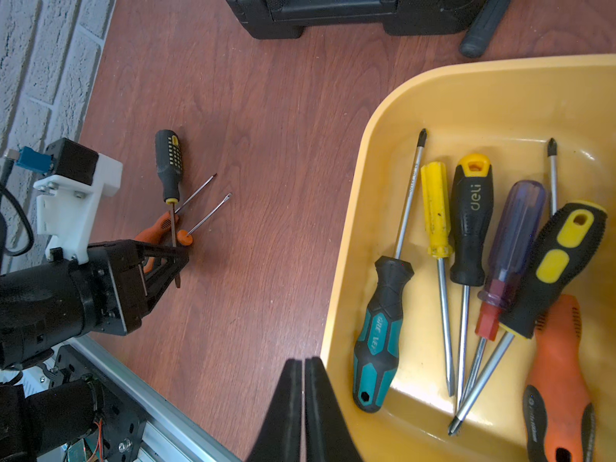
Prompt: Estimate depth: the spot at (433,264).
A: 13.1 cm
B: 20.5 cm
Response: B

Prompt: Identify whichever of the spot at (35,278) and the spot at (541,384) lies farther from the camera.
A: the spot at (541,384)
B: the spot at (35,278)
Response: B

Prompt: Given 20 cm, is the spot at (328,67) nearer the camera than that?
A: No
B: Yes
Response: A

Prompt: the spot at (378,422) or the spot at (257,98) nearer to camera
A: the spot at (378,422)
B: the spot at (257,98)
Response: A

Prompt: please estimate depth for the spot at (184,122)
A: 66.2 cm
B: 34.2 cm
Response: B

